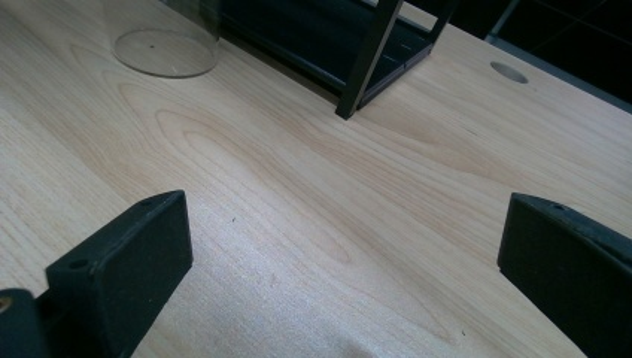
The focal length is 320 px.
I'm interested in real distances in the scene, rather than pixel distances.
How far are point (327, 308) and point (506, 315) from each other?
8.3 cm

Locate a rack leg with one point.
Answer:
(368, 60)

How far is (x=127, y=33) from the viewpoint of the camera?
0.18m

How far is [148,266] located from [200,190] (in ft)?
0.26

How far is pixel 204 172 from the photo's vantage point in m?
0.15

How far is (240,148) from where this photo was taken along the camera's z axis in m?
0.17

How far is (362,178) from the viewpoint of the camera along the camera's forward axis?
7.09 inches

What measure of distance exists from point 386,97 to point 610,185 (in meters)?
0.20

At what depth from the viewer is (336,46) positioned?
261 mm

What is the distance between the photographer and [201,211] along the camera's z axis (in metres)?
0.14

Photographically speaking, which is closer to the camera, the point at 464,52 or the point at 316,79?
the point at 316,79

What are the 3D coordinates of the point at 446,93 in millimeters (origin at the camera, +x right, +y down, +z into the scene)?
(121, -79, 295)

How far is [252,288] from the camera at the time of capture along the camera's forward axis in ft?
0.39

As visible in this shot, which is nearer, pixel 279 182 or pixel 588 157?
pixel 279 182

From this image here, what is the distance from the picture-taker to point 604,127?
13.85 inches

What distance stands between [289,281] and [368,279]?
34 mm

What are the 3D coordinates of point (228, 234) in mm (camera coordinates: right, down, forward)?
(-35, 22, 132)

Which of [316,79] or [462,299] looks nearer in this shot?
[462,299]
